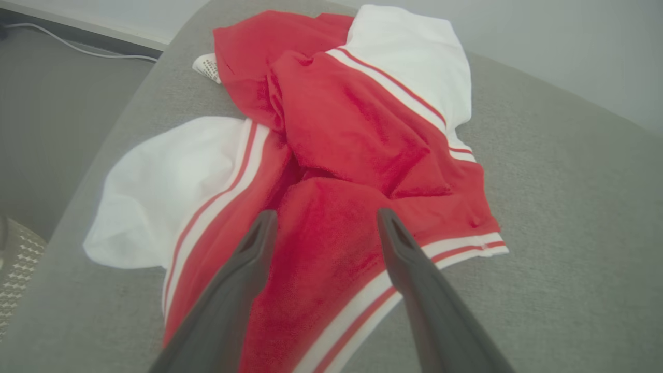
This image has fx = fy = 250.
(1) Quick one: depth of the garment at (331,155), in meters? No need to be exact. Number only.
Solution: 0.14
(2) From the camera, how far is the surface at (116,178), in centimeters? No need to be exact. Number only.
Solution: 13
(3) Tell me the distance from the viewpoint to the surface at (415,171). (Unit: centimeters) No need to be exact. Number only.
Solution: 15
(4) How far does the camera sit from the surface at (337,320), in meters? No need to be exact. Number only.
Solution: 0.10
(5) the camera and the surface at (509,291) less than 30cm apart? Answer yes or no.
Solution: Yes
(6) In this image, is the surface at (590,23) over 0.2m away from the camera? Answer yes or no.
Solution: Yes
